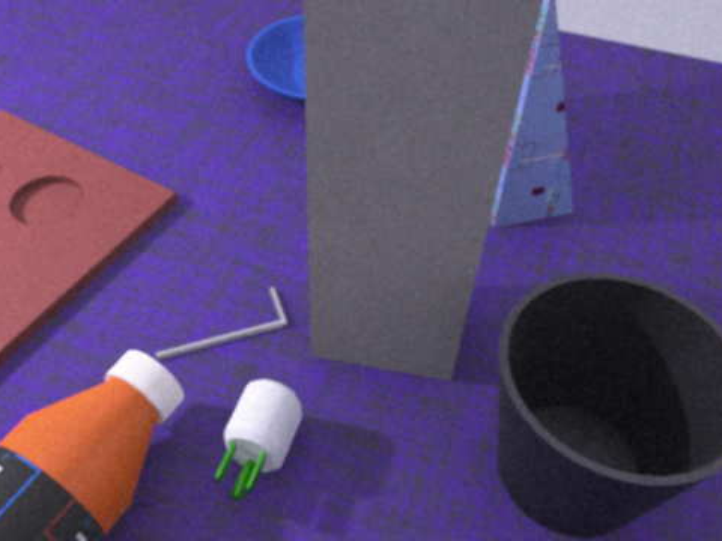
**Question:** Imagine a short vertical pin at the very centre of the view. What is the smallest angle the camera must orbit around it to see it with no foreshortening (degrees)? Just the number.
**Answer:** 49

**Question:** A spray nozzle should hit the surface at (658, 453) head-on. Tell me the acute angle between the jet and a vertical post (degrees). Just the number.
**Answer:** 80

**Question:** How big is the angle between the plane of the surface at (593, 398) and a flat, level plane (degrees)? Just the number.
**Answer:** 80

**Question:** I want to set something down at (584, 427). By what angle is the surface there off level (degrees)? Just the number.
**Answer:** 0

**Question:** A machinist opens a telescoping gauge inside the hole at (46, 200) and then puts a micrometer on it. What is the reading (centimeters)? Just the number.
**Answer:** 4

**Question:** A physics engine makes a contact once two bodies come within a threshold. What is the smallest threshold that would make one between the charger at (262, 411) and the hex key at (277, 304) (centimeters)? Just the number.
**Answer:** 4

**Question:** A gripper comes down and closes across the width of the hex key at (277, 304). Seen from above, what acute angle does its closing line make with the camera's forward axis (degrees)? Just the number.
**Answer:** 20

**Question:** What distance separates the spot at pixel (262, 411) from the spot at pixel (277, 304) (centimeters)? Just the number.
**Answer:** 8

